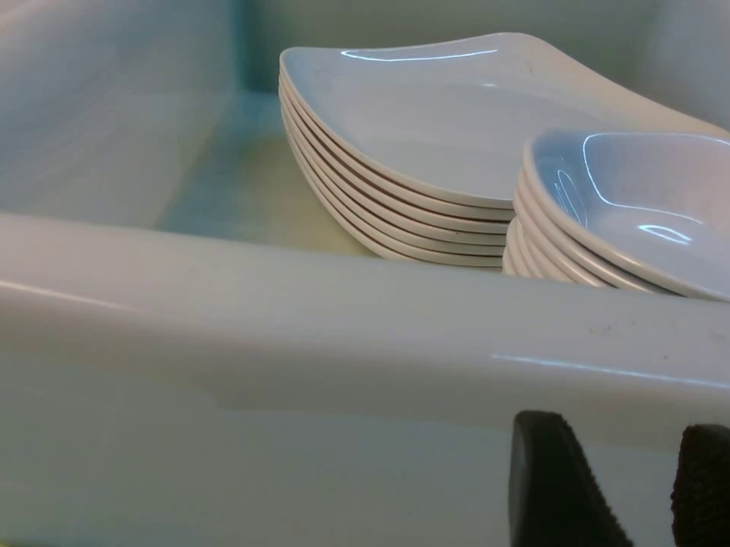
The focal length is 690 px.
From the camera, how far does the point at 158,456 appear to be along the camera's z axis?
178mm

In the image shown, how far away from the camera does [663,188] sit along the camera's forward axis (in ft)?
0.947

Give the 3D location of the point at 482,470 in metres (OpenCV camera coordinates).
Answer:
(0.027, 0.045, 0.157)

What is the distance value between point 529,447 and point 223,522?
0.413 feet

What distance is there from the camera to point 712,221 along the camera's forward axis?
11.00 inches

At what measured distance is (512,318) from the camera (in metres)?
0.128

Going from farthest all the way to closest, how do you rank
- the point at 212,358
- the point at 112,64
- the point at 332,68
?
1. the point at 332,68
2. the point at 112,64
3. the point at 212,358

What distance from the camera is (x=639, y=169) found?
29.0 centimetres

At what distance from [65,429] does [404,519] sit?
90 millimetres

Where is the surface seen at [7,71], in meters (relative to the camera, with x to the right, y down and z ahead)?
(-0.125, -0.071, 0.244)

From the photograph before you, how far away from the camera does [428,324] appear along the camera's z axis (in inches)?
4.94

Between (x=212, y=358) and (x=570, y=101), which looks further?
(x=570, y=101)

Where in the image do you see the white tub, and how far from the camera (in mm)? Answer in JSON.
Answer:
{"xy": [341, 319], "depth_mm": 125}

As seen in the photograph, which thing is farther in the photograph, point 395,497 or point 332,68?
point 332,68

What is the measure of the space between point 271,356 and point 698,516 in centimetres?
7.5

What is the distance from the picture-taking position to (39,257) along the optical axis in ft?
0.432

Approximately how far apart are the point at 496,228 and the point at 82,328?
237 mm

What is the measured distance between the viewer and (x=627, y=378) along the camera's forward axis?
0.120 metres
